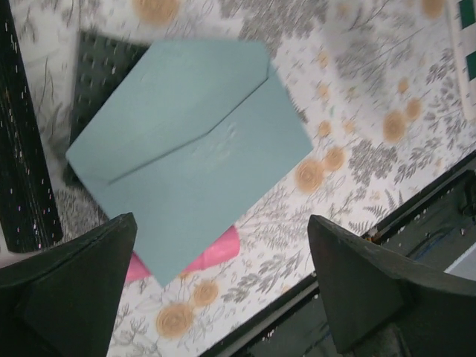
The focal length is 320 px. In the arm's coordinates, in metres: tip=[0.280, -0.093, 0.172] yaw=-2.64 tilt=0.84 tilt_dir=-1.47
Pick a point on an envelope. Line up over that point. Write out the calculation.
Envelope: pixel (193, 140)
Spot straight below the gripper: (160, 188)
Gap right in the picture ~ 0.031 m
Gap up in the picture ~ 0.039 m
Picture right, in the arm's axes = (cos(yaw), sin(yaw)) = (cos(-2.64), sin(-2.64)) = (-0.877, -0.481)
Picture up, in the arm's axes = (-sin(yaw), cos(yaw)) = (0.481, -0.877)
Move = gap right * picture right + gap up * picture up = 0.031 * (-0.877, -0.481) + 0.039 * (0.481, -0.877) = (-0.008, -0.049) m
Target = tip + move = (0.280, -0.093) + (-0.008, -0.049) = (0.272, -0.142) m
Distance to move = sqrt((-0.008)**2 + (-0.049)**2) = 0.050 m
Lined up before the move (within 0.02 m)? 0.050 >= 0.02, so no
